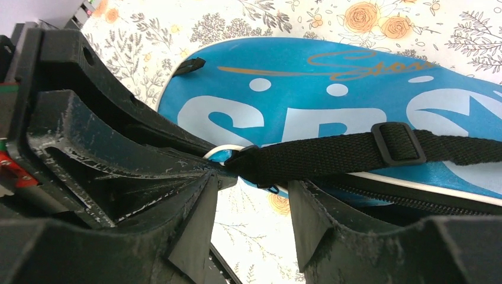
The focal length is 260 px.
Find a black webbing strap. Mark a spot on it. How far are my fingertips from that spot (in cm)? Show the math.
Where the fingertips would meet: at (252, 176), depth ≈ 14.9 cm
Black webbing strap: at (394, 146), depth ≈ 11.9 cm
Ahead = object depth − fingertip depth = 11.9 − 14.9 = -3.0 cm
Right of the fingertips ≈ 6.7 cm
Down from the fingertips ≈ -1.8 cm
Straight-line distance = √(ahead² + right² + down²) = √((-3.0)² + 6.7² + (-1.8)²) = 7.6 cm
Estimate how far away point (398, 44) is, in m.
0.289
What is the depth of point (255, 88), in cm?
23.8
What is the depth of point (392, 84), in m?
0.205
